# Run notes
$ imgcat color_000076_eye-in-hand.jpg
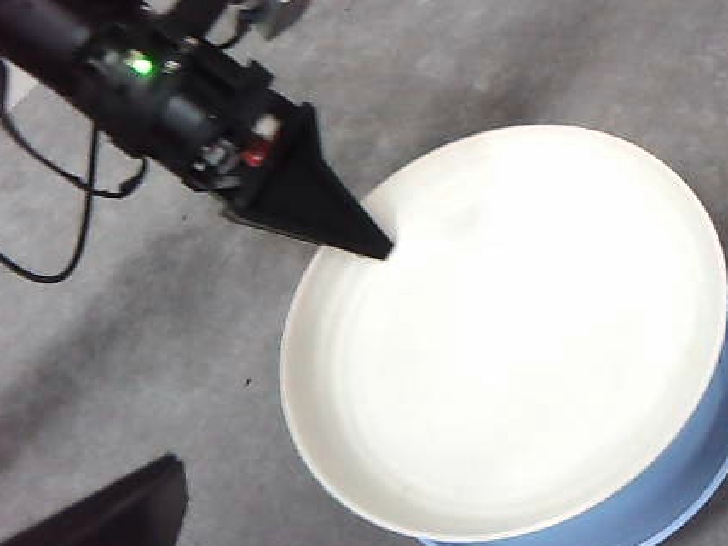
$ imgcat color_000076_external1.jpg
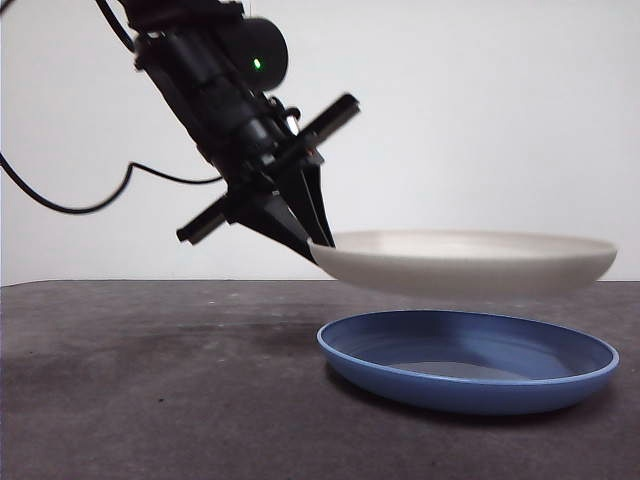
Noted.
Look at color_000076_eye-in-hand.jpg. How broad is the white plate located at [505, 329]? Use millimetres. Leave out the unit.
197
